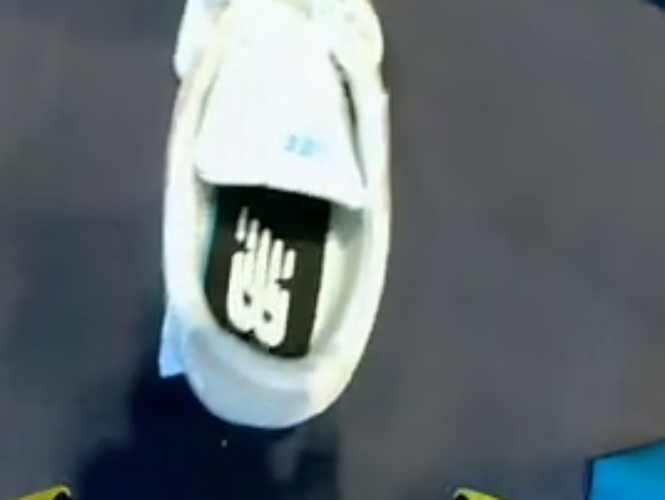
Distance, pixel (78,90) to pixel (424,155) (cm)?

21

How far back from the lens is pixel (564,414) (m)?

0.31

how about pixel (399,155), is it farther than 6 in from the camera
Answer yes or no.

yes

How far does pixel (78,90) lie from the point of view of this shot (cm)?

27

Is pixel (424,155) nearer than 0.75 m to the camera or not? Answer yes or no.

yes

